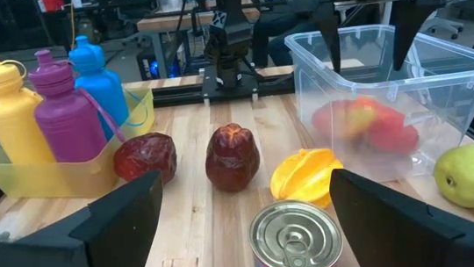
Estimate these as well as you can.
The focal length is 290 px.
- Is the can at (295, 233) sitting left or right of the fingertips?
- Right.
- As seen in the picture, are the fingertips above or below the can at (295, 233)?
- The fingertips appear above the can at (295, 233) in the picture.
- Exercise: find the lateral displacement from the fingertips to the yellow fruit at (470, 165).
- It's 247 mm to the right.
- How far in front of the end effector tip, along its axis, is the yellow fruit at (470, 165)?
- Still 168 mm.
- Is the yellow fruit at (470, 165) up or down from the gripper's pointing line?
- Move down.
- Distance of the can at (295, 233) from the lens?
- About 267 mm from the camera.
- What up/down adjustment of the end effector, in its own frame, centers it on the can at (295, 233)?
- Offset is 129 mm down.
